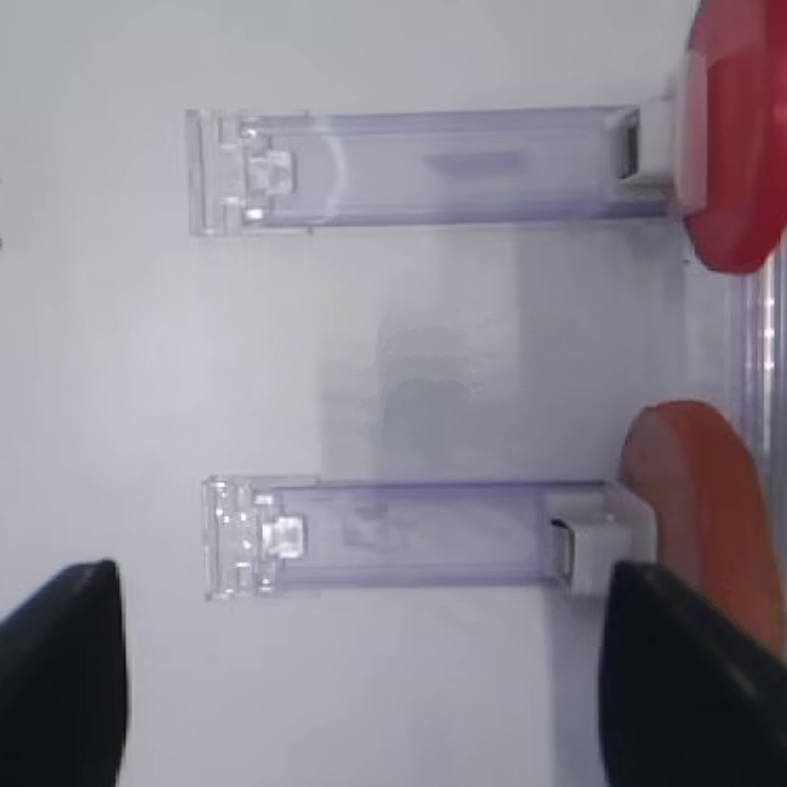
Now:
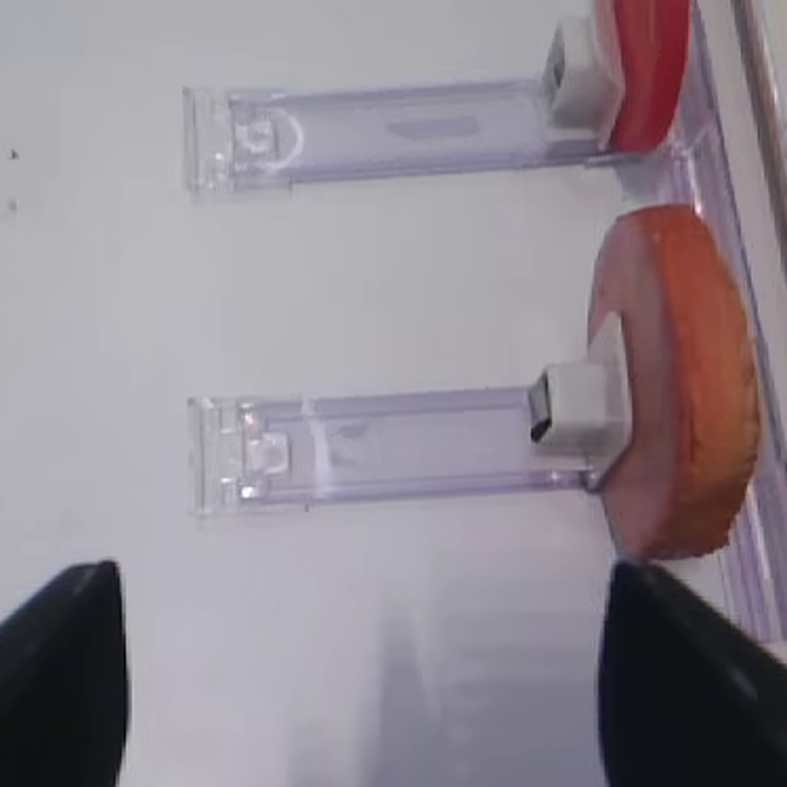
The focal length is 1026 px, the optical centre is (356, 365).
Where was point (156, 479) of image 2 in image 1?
[171, 556]
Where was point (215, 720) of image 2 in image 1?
[233, 780]
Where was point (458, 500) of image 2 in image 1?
[471, 592]
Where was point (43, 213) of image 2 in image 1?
[34, 253]
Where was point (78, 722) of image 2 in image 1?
on the gripper
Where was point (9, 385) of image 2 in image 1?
[16, 451]
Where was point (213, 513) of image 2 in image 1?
[228, 597]
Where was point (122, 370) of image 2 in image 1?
[132, 441]
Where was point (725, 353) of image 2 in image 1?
hidden
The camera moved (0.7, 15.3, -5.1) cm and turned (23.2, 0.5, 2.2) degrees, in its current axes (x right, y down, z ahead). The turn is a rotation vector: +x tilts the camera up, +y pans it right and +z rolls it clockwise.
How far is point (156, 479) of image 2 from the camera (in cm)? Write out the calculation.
Match in image 1: (171, 556)
Lens distortion: small
Corrected for the turn = (171, 556) rotated by (-23.2, -0.5, -2.2) degrees = (145, 1061)
Shift in y = 1061 - 479 = 582 px
Pixels from centre = 1061 - 365 = 696 px
Depth = (focal length * move down - pixels from centre * move ahead) / shift = (1026 * 15.3 - 696 * (-5.1)) / 582 = (15697.8 - (-3549.6)) / 582 = 19247.4 / 582 = 33.1 cm
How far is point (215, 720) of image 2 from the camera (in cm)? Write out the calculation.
Match in image 1: (233, 780)
Lens distortion: small
Corrected for the turn = (233, 780) rotated by (-23.2, -0.5, -2.2) degrees = (214, 1407)
Shift in y = 1407 - 720 = 687 px
Pixels from centre = 1407 - 365 = 1042 px
Depth = (focal length * move down - pixels from centre * move ahead) / shift = (1026 * 15.3 - 1042 * (-5.1)) / 687 = (15697.8 - (-5314.2)) / 687 = 21012 / 687 = 30.6 cm
